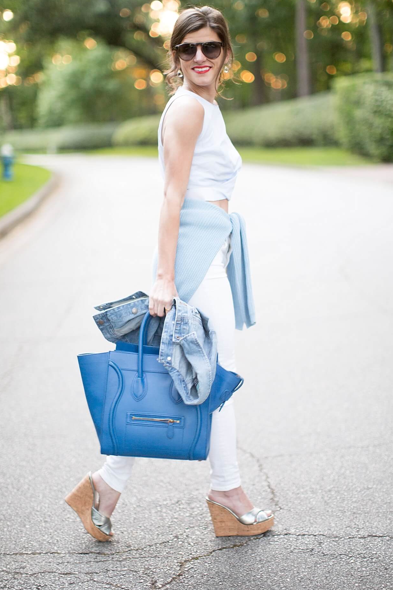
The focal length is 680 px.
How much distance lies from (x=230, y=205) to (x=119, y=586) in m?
10.6

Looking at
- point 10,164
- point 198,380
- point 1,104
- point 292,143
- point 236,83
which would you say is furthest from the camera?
point 1,104

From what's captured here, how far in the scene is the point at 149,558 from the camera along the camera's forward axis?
265 cm

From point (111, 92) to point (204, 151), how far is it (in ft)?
198

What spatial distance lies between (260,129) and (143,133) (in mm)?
13230

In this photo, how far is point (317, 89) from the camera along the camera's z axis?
49240 mm

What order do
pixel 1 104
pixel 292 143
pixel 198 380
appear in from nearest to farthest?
pixel 198 380
pixel 292 143
pixel 1 104

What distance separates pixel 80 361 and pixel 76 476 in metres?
1.12

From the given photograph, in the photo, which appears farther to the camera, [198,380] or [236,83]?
[236,83]

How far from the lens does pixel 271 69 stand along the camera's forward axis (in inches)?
1961

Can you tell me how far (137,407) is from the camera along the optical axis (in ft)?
8.11

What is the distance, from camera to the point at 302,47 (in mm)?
30851

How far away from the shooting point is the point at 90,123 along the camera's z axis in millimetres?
62261

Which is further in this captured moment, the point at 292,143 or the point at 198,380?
the point at 292,143

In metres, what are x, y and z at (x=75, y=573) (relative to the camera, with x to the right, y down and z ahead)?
(-0.46, 1.05, 2.57)

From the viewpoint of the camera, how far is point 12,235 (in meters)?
11.1

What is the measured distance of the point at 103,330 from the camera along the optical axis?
8.39 ft

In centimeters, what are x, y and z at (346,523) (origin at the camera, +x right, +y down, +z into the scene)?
(63, 96, 286)

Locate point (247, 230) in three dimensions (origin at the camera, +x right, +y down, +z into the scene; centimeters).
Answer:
(80, -101, 1067)

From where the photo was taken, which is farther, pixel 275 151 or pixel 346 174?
pixel 275 151

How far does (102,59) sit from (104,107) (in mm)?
5439

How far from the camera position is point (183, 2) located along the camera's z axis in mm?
35281

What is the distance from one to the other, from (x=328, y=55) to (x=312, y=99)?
19.1 m
